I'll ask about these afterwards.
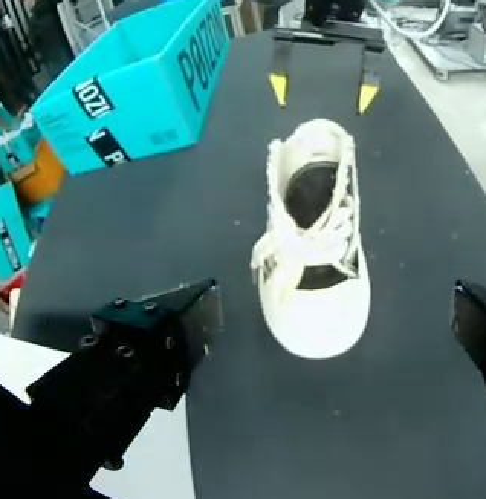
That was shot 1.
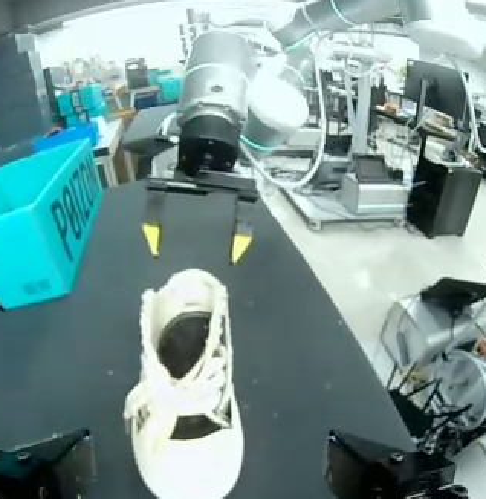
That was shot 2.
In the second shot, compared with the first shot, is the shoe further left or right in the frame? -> left
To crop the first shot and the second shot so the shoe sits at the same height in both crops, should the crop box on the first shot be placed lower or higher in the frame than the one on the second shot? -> higher
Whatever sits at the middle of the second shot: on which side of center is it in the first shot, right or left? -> right
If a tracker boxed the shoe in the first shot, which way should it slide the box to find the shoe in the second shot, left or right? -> left
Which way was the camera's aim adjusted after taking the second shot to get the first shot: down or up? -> down
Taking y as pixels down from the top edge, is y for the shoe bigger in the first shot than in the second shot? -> no
